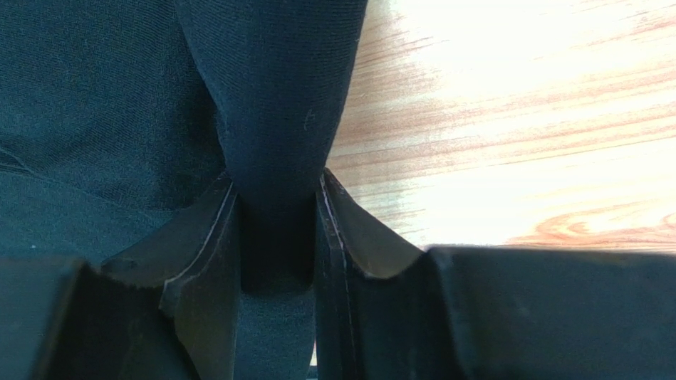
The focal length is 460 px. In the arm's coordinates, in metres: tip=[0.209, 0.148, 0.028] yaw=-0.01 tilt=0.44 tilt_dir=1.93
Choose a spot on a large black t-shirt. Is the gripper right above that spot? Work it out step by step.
Large black t-shirt: at (92, 19)
Spot straight below the gripper: (273, 176)
Offset right in the image ~ -0.061 m
Offset up in the image ~ 0.045 m
Image right, in the arm's axes = (cos(yaw), sin(yaw)) = (cos(-0.01), sin(-0.01)) = (1.000, -0.010)
Image up, in the arm's axes = (-sin(yaw), cos(yaw)) = (0.010, 1.000)
Move = offset right * image right + offset up * image up = -0.061 * (1.000, -0.010) + 0.045 * (0.010, 1.000) = (-0.061, 0.046) m
Target = tip + move = (0.209, 0.148) + (-0.061, 0.046) = (0.148, 0.194) m
Length of the move = sqrt((-0.061)**2 + 0.046**2) = 0.076 m
Lined up (within 0.02 m)? 0.076 >= 0.02, so no
